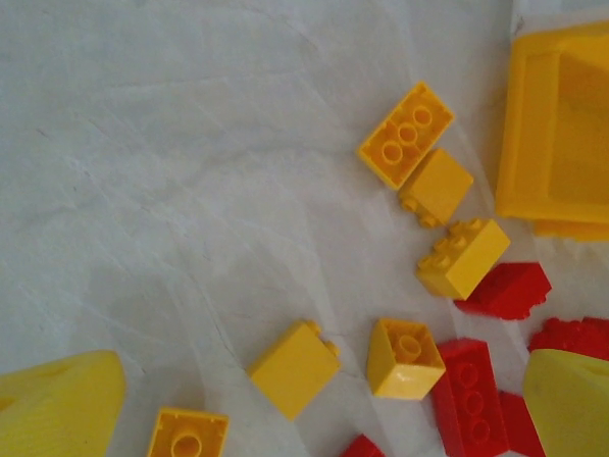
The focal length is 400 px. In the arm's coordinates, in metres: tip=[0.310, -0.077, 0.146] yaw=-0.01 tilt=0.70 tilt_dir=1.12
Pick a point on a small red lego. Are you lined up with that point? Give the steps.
Small red lego: pixel (515, 287)
Spot straight below the gripper: (239, 325)
Offset right in the image ≈ 0.156 m
Offset up in the image ≈ 0.019 m
Image right, in the arm's axes = (cos(yaw), sin(yaw)) = (cos(-0.01), sin(-0.01)) = (1.000, -0.010)
Image up, in the arm's axes = (-sin(yaw), cos(yaw)) = (0.010, 1.000)
Move = offset right × image right + offset up × image up = 0.156 × (1.000, -0.010) + 0.019 × (0.010, 1.000) = (0.156, 0.017) m
Goal = tip + move = (0.310, -0.077) + (0.156, 0.017) = (0.466, -0.060) m
Length of the move = √(0.156² + 0.017²) = 0.157 m
Lined up (within 0.02 m)? 0.157 ≥ 0.02, so no
